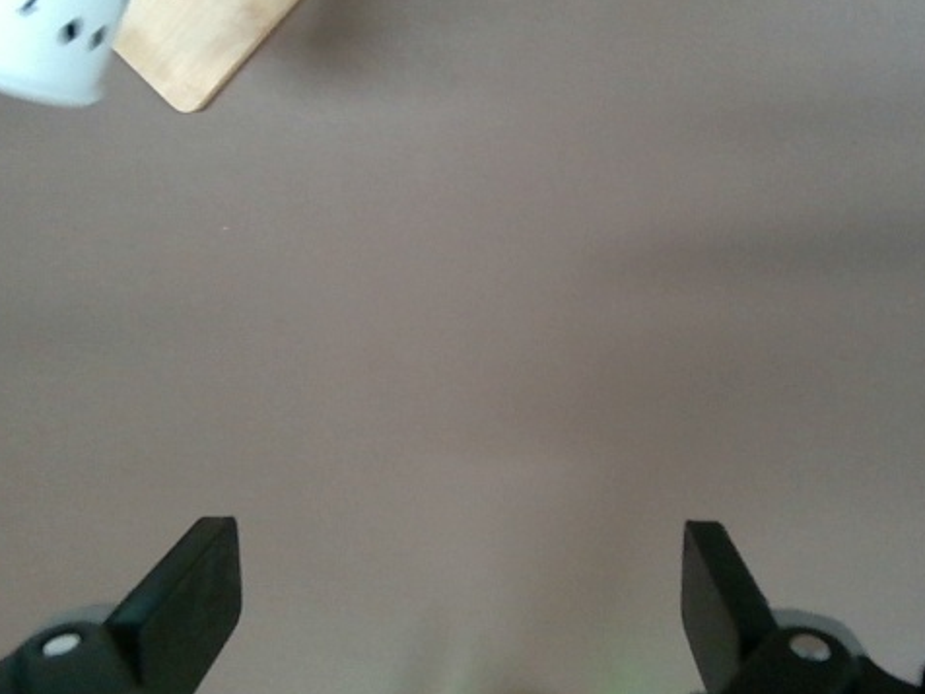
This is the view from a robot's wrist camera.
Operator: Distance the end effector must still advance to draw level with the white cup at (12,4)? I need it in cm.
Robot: 13.2
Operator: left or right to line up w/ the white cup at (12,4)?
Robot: left
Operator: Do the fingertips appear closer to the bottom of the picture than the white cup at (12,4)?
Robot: yes
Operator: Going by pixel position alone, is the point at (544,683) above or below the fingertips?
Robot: below
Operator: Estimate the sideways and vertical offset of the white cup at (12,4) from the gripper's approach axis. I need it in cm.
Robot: left: 17.8, then up: 15.4
